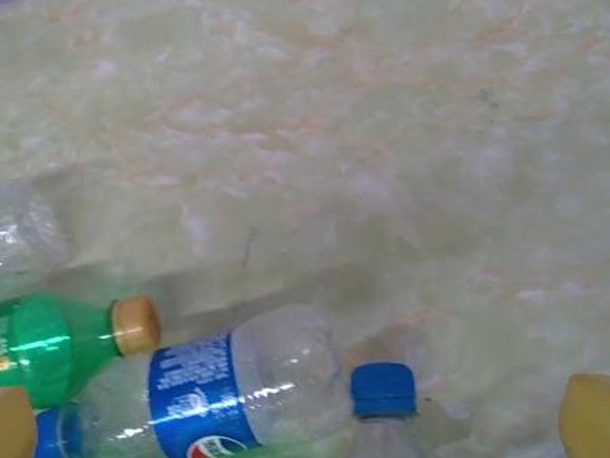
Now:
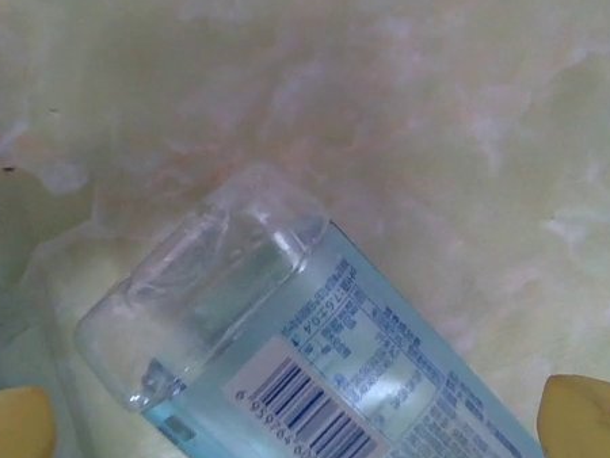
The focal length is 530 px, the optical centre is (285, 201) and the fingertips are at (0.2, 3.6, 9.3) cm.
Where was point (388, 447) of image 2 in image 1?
out of view
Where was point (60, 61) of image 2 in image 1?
[462, 348]
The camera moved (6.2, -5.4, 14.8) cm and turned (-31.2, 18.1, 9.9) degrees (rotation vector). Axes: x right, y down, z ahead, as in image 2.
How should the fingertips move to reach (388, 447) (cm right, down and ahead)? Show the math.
Match in image 1: out of view, so can't triangulate
Depth by eye ~ 10.1 cm
Right of the camera = (x - centre x) * depth / focal length = (388 - 285) * 10.1 / 530 = 2.0 cm
Down from the camera = (y - centre y) * depth / focal length = (447 - 201) * 10.1 / 530 = 4.7 cm
Offset = (right, down, depth) - fingertips = (2.0, 4.7, 10.1) - (0.2, 3.6, 9.3) = (1.8, 1.1, 0.8) cm
Between the fingers? maybe
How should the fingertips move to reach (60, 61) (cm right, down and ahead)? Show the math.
Match in image 1: (462, 348)
Lens distortion: small
Corrected for the turn = (462, 348) rotated by (31.2, -18.1, -9.9) degrees = (283, 34)
Disparity in x = 283 - 60 = 223 px
Pixels from centre = 283 - 285 = -2 px
Depth = (focal length * move right - pixels from centre * move ahead) / disparity = (530 * 6.2 - (-2) * 14.8) / 223 = (3286 - (-29.6)) / 223 = 3315.6 / 223 = 14.9 cm
Right of the camera = (x - centre x) * depth / focal length = (60 - 285) * 14.9 / 530 = -6.3 cm
Down from the camera = (y - centre y) * depth / focal length = (61 - 201) * 14.9 / 530 = -3.9 cm
Offset = (right, down, depth) - fingertips = (-6.3, -3.9, 14.9) - (0.2, 3.6, 9.3) = (-6.5, -7.5, 5.6) cm
Between the fingers? no
